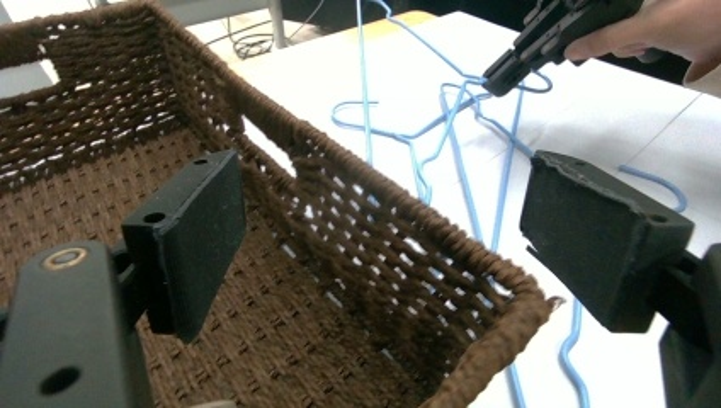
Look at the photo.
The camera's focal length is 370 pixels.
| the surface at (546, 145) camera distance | 38.3 centimeters. |
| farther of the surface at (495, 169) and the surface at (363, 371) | The surface at (495, 169). |
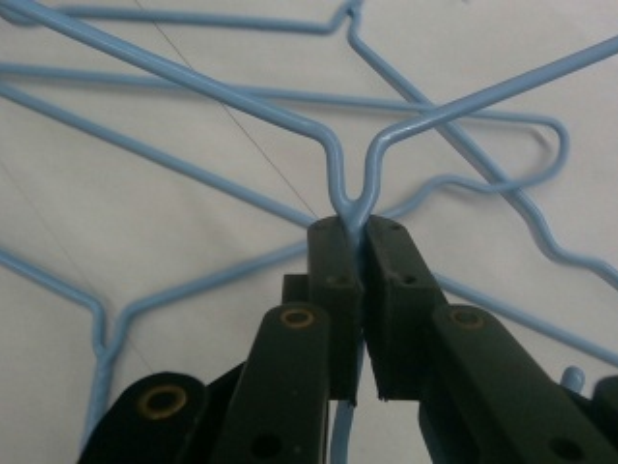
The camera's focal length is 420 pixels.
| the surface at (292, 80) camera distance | 20.3 centimeters. |
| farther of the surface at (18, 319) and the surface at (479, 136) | The surface at (479, 136). |
